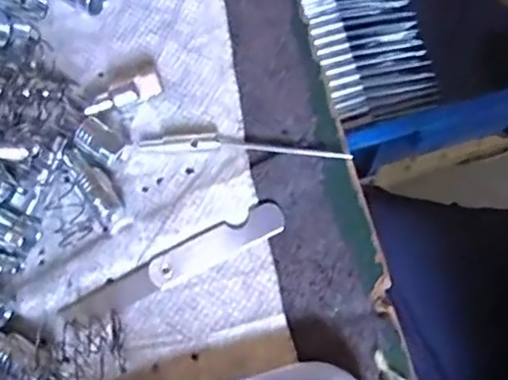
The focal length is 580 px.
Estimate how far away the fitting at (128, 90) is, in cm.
37.1
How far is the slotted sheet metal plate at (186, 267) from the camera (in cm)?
35.9
